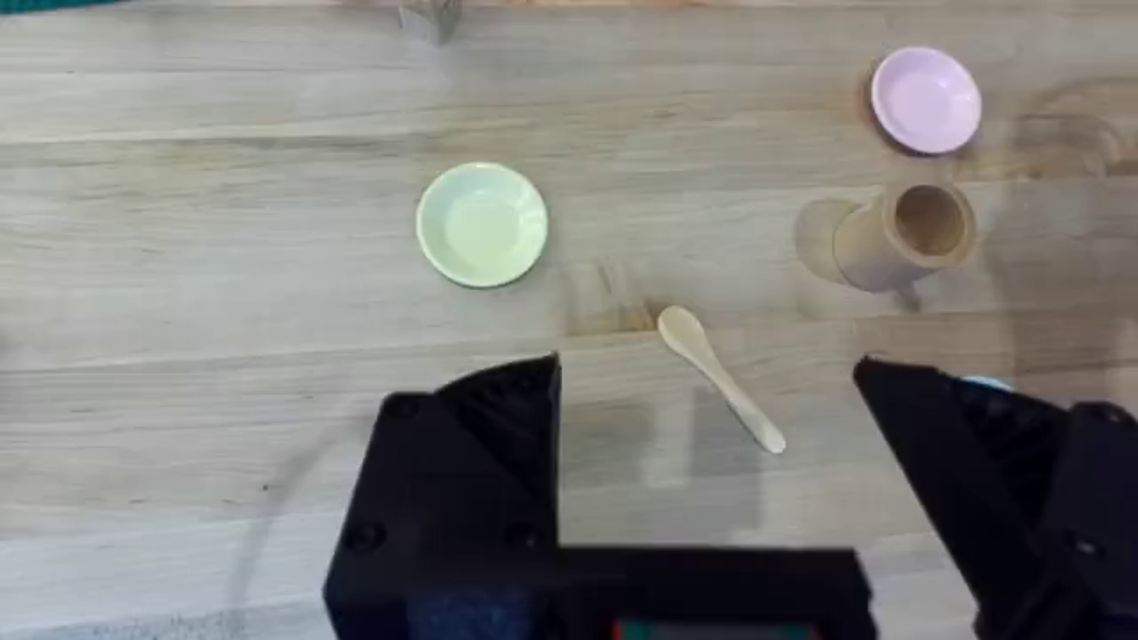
dist the tan-brown container seen at (x=907, y=232) to the pale yellow-green plate seen at (x=480, y=224)	268 mm
dist the pink plate seen at (x=927, y=98) to the wooden spoon seen at (x=719, y=376)	254 mm
the pale yellow-green plate seen at (x=480, y=224) range from camera	404 mm
